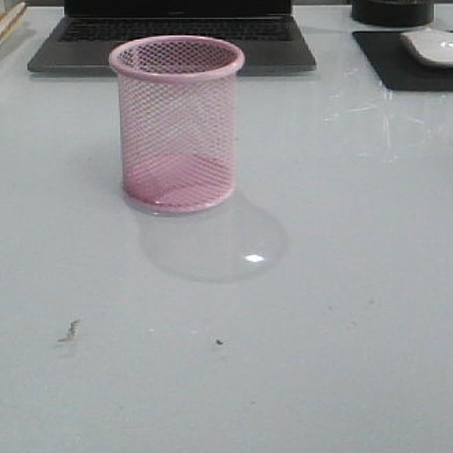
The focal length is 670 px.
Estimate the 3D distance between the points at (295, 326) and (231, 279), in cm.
5.1
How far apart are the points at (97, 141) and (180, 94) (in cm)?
16.8
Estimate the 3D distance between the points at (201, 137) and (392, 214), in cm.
14.0
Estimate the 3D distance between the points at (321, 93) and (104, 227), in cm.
30.0
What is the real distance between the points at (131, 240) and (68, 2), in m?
0.531
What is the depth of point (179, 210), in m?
0.447
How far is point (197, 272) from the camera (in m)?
0.397
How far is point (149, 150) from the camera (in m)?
0.433
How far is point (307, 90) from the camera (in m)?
0.671
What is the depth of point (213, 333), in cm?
34.7
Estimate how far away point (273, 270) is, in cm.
39.6
